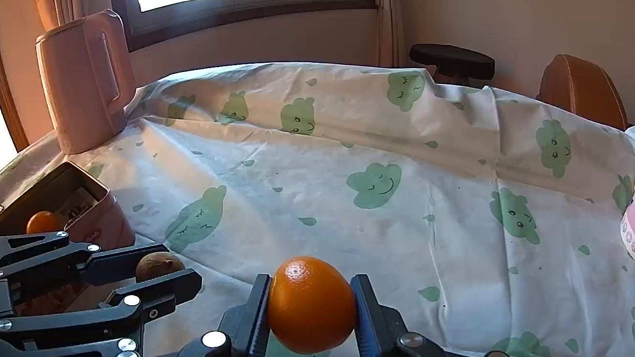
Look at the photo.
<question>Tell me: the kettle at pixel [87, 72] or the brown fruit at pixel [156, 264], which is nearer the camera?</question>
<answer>the brown fruit</answer>
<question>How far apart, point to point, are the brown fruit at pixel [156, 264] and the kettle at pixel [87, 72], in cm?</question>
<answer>39.2 cm</answer>
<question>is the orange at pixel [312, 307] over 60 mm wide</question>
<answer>no</answer>
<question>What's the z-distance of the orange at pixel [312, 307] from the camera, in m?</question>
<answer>0.095 m</answer>
